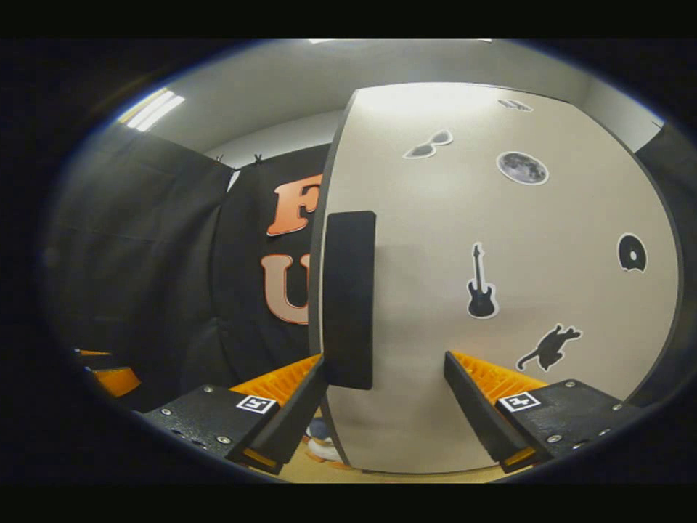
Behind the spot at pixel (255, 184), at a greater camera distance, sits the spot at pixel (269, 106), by 37.6 centimetres.
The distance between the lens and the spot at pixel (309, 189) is 82.0 centimetres.
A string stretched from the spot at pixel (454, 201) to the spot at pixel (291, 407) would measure 18.7 centimetres.
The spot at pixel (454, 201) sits 16.2 centimetres from the camera.
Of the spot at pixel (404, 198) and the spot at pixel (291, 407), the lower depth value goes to the spot at pixel (291, 407).
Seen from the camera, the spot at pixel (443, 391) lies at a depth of 13.6 centimetres.
